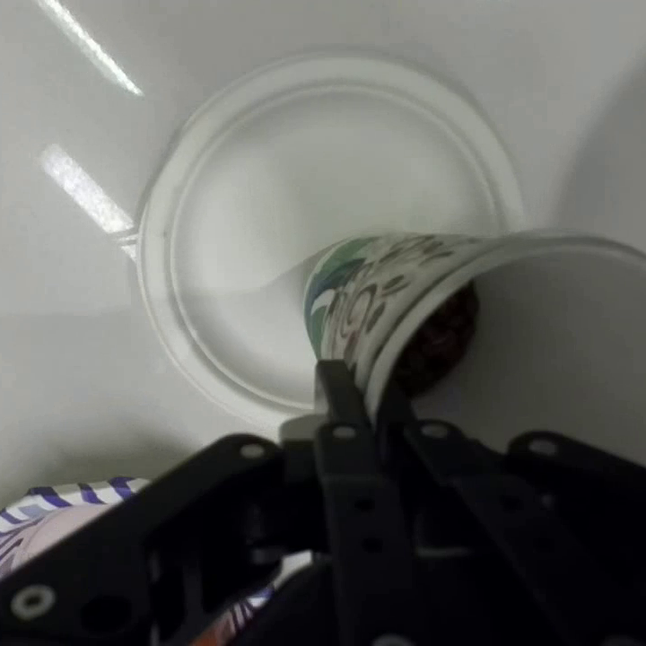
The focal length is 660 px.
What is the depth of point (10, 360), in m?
0.283
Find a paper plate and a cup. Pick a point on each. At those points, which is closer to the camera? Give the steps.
Paper plate: at (336, 149), depth ≈ 25.7 cm
Cup: at (548, 328), depth ≈ 20.1 cm
Comparison: 20.1 < 25.7
Closer to the camera: cup
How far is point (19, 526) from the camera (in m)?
0.267
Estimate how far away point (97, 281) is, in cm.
27.4
